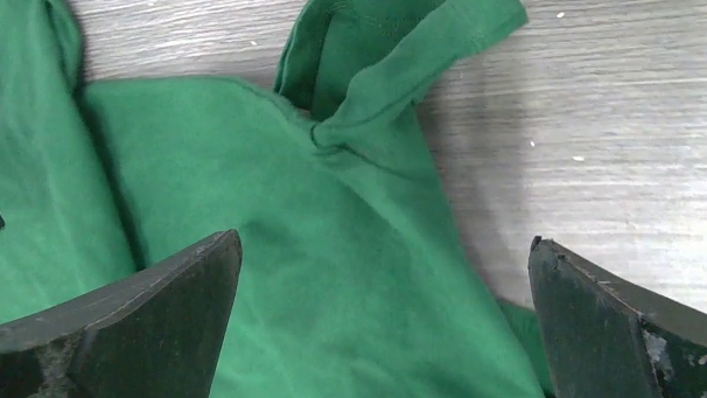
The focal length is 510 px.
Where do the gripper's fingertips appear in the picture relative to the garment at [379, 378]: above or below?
above
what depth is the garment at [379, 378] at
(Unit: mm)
241 mm
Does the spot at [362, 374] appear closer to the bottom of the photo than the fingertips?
yes
